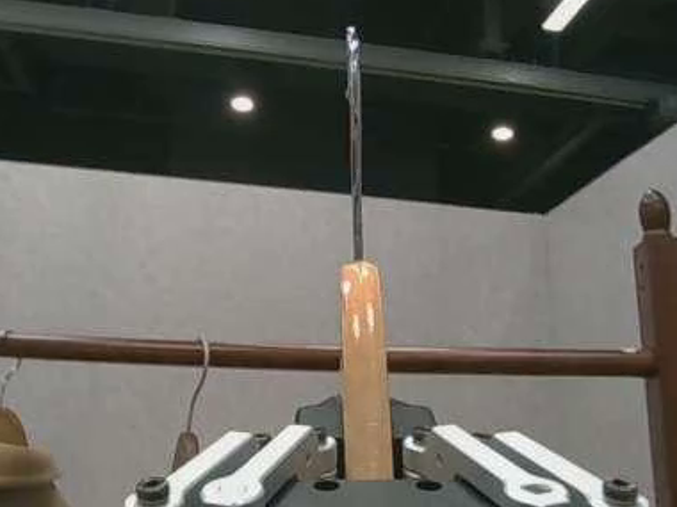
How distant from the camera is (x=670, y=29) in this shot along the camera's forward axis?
13.310ft

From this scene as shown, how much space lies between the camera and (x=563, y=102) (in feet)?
14.748

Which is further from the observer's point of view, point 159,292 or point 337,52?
point 337,52

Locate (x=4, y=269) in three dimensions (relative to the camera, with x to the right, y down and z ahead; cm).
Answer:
(-106.1, 5.1, 219.0)

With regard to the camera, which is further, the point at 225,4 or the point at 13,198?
the point at 225,4

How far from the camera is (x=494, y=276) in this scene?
249.6 centimetres

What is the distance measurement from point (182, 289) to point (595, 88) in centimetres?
291.6

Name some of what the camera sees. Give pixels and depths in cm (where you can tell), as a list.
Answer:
- rack bar (264, 354): 63.2 cm
- hanger (362, 362)

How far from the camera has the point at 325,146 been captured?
5.468 meters

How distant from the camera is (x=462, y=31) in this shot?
14.960 feet

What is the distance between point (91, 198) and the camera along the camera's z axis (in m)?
2.279

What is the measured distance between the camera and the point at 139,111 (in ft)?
17.216

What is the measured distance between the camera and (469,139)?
5.340m

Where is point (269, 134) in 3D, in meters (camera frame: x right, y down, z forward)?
(-0.538, -0.932, 5.454)

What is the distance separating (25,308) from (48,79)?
3.656 m

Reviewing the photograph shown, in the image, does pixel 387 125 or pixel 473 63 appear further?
pixel 387 125

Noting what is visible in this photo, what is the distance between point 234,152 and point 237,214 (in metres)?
3.149

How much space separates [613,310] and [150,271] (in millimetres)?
1437
